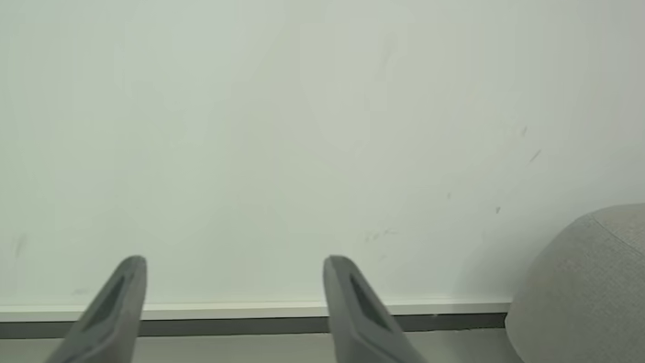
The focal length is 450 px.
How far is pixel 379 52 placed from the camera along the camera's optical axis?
0.619m

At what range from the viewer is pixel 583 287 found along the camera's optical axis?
22.97 inches

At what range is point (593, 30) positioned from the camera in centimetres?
68.2

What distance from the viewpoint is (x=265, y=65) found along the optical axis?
23.05 inches

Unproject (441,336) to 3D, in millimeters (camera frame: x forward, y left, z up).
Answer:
(817, -217, -281)

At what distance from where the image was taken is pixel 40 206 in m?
0.564

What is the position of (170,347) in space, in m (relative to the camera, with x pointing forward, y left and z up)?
(0.675, 0.247, -0.274)

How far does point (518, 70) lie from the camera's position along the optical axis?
26.68 inches

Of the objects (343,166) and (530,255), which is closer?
(343,166)

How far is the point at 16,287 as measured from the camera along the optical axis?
594 millimetres

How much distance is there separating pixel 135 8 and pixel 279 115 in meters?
0.219

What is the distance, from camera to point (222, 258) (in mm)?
669

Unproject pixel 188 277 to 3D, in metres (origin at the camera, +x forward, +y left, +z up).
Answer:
(0.666, 0.207, -0.149)

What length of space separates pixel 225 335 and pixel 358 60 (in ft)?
1.573

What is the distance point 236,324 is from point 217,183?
0.261 metres

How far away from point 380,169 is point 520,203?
247 millimetres

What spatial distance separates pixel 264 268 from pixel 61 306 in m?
0.335

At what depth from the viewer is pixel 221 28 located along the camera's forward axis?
0.556 m

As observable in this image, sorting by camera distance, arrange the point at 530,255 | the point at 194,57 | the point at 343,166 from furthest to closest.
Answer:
the point at 530,255, the point at 343,166, the point at 194,57

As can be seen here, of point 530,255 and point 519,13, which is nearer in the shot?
point 519,13

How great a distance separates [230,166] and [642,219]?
515 millimetres

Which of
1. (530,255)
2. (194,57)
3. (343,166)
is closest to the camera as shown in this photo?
(194,57)
